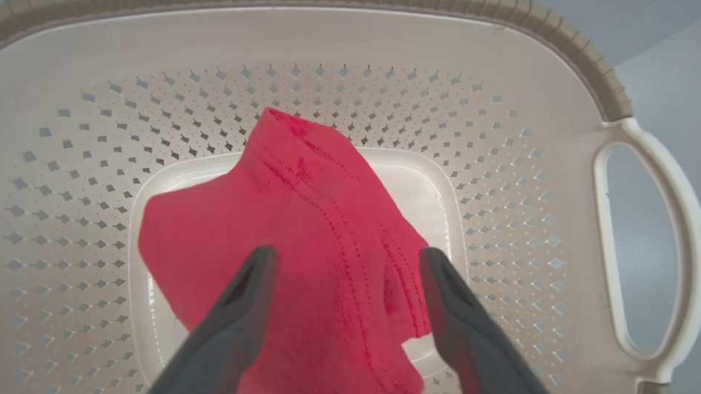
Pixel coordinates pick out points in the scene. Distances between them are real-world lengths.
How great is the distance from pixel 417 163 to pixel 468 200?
0.05 metres

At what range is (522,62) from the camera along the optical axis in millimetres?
149

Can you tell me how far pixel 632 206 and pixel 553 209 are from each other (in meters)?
0.20

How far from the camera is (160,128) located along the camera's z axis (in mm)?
200

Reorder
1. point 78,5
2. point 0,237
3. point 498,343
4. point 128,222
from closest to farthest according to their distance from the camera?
point 498,343 < point 78,5 < point 0,237 < point 128,222

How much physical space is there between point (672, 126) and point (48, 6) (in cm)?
44.3

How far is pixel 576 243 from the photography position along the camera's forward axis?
15.1cm

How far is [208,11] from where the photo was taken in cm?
13.3

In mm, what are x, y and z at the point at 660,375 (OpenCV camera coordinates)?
(109, 63, 121)

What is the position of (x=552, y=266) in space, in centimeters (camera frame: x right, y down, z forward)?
(9.2, 3.2, 16.3)

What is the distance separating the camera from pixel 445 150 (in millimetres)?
217

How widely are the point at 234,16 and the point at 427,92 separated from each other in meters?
0.10

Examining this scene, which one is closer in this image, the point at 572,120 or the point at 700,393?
the point at 572,120

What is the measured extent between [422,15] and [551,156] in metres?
0.08

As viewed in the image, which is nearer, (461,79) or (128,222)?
(461,79)

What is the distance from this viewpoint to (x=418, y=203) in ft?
0.82

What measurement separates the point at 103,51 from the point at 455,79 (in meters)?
0.15

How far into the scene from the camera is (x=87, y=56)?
141 millimetres

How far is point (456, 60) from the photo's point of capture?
16.3 cm

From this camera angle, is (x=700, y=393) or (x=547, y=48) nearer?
(x=547, y=48)

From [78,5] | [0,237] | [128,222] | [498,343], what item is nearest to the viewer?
[498,343]

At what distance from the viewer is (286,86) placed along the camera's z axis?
0.18m

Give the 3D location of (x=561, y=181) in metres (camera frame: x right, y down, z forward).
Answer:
(0.091, -0.007, 0.154)
